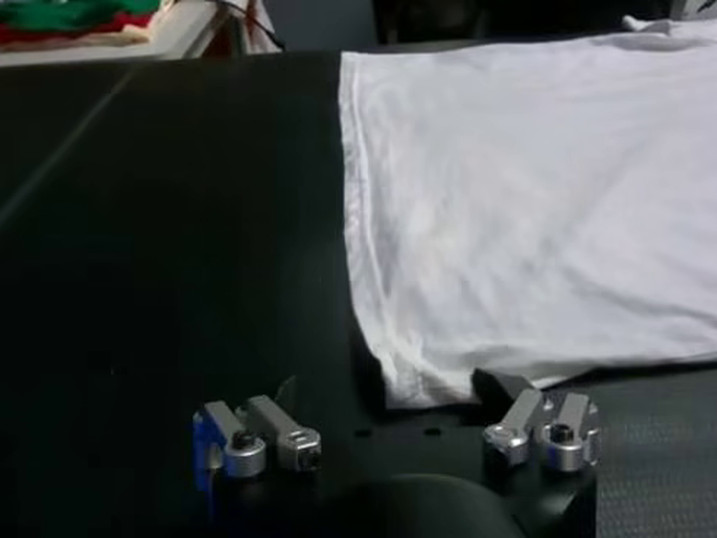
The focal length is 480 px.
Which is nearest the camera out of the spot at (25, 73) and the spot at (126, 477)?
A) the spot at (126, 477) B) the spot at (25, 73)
A) the spot at (126, 477)
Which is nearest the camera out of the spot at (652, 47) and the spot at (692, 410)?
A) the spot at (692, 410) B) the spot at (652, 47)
A) the spot at (692, 410)
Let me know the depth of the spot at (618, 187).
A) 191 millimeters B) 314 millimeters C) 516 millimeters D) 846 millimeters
B) 314 millimeters
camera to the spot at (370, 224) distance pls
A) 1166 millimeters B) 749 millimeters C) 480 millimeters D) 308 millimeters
D) 308 millimeters
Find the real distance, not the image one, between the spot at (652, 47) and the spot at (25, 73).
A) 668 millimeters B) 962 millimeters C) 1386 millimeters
A) 668 millimeters
